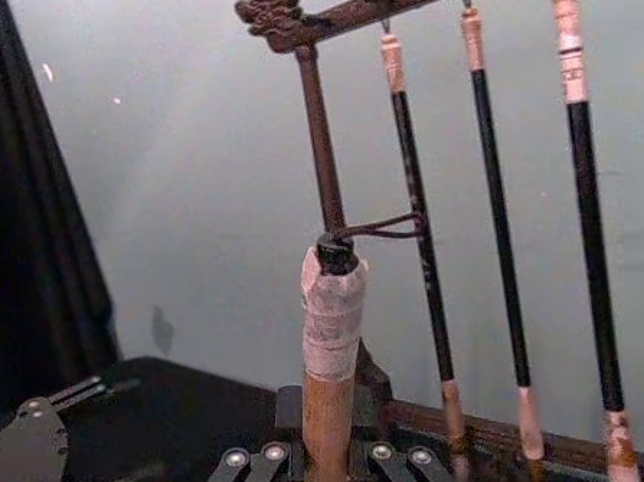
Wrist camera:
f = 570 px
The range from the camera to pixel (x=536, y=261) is 40 cm.
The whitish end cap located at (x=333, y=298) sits 11 cm from the camera.
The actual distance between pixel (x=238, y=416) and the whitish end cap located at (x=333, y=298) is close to 54 cm.
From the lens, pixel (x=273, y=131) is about 54 cm away.
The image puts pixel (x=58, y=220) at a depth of 86 cm.
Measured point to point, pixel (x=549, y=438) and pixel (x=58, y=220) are 79 cm apart.
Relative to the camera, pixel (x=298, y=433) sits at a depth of 14 cm.
